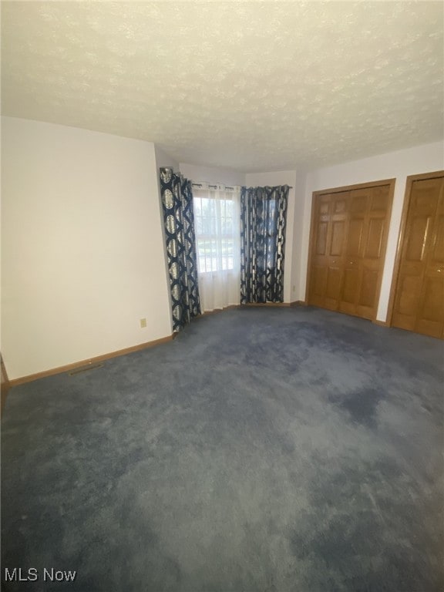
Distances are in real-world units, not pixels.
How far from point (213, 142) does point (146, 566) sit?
10.8 feet

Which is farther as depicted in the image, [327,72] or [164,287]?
[164,287]

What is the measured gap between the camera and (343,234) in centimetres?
372

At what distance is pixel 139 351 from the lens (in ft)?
9.32

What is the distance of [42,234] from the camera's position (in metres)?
2.16

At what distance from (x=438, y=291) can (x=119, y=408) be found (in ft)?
12.6

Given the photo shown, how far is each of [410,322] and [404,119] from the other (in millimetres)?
2458

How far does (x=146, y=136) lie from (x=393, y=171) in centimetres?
313

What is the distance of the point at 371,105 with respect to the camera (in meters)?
1.85

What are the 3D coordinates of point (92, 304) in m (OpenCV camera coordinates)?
(-1.41, 0.09, 2.51)

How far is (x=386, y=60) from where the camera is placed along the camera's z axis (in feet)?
4.42

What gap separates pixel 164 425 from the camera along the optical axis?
174cm

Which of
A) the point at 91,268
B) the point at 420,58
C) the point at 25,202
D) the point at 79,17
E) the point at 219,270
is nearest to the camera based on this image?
the point at 79,17

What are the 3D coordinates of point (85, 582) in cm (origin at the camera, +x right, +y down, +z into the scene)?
(-57, 119, 96)

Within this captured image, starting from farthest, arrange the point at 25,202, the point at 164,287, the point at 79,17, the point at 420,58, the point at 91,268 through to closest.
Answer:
1. the point at 164,287
2. the point at 91,268
3. the point at 25,202
4. the point at 420,58
5. the point at 79,17

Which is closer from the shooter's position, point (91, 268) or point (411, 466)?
point (411, 466)

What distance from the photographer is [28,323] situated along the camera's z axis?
222 cm

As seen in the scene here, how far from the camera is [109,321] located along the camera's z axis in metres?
2.65

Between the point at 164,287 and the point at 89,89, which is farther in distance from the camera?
the point at 164,287

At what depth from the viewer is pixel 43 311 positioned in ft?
7.46

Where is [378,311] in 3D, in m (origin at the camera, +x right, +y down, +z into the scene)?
(2.36, 0.24, 3.45)

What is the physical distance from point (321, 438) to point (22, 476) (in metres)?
1.90

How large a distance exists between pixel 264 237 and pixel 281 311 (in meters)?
1.35
